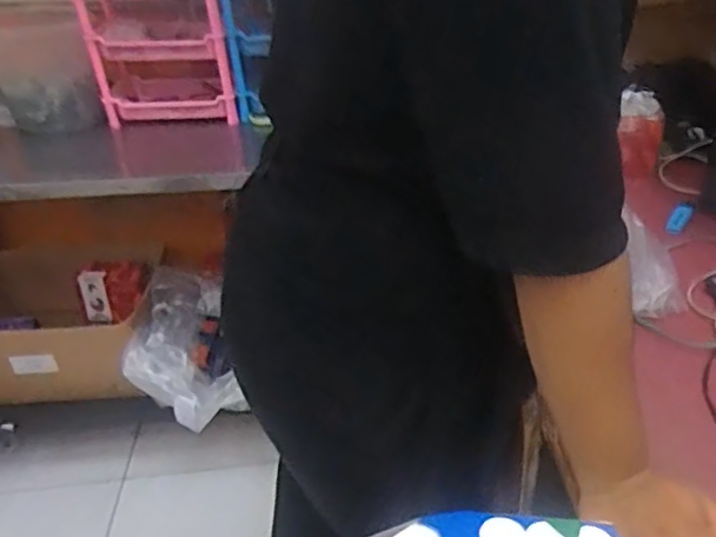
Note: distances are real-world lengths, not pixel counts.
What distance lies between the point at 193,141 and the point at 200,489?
0.83 m

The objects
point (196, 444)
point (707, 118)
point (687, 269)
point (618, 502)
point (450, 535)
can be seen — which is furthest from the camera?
point (196, 444)

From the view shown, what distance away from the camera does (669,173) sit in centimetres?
120.9

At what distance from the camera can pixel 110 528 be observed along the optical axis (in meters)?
1.60

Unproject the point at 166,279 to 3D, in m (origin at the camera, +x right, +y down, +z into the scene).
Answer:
(-0.439, 0.031, 1.637)

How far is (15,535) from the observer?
1592 millimetres

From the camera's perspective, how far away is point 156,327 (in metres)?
1.60

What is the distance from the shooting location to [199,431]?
5.173 ft

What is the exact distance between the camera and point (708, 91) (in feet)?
3.79

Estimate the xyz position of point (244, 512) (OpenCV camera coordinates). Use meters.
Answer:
(-0.274, 0.600, 1.647)

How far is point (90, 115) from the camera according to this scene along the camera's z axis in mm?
1570

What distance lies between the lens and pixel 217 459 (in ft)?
5.41

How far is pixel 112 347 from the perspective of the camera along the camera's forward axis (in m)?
1.64

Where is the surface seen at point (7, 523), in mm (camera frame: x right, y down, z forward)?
(-788, 584, 1596)

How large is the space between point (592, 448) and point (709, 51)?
1253 millimetres

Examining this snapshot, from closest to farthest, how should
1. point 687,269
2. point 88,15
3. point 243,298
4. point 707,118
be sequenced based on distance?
point 243,298 < point 687,269 < point 707,118 < point 88,15

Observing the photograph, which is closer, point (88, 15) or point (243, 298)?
point (243, 298)

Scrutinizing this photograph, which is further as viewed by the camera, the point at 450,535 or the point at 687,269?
the point at 687,269

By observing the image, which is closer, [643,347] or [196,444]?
[643,347]

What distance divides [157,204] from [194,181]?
0.47m

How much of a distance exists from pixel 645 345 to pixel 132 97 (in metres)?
1.28

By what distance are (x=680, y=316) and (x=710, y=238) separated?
23.6 cm

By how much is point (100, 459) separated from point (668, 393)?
1.43 meters
